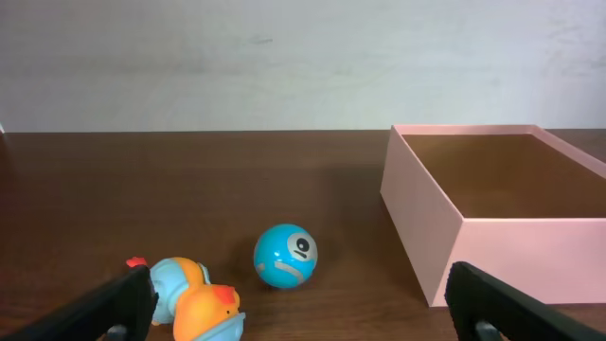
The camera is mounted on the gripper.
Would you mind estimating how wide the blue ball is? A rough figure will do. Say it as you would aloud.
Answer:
Fifty-six millimetres.
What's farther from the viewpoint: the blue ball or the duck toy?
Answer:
The blue ball.
